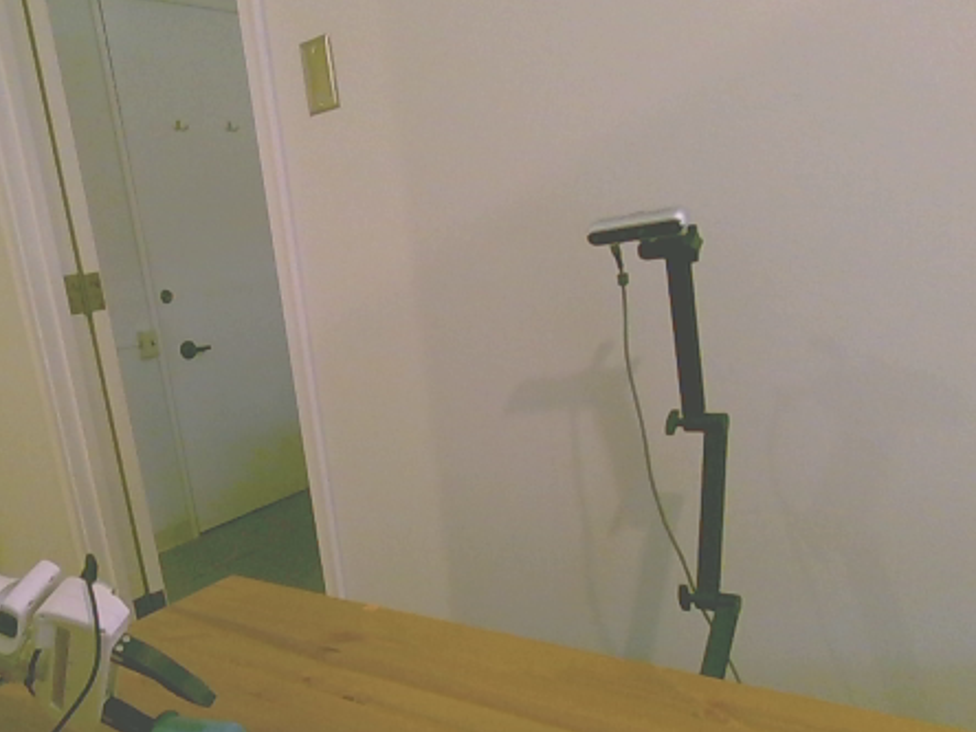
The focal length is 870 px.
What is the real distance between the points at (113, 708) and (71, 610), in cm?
14.7
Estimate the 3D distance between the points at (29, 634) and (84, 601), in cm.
6.5
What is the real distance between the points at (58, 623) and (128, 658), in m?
0.070
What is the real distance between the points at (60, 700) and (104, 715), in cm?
4.6
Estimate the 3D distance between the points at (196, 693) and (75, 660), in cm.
11.7
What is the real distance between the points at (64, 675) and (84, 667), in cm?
3.7
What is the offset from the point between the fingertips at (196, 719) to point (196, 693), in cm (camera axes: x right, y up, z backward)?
0.7, 3.4, 3.5
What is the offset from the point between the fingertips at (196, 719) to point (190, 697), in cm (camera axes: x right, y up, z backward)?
0.2, 3.1, 4.0
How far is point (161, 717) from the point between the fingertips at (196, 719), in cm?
5.5
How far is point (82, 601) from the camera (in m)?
0.765
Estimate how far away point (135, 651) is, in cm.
78.9
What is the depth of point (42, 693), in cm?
85.9
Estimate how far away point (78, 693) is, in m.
0.835
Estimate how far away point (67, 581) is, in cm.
78.1
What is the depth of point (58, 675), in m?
0.834
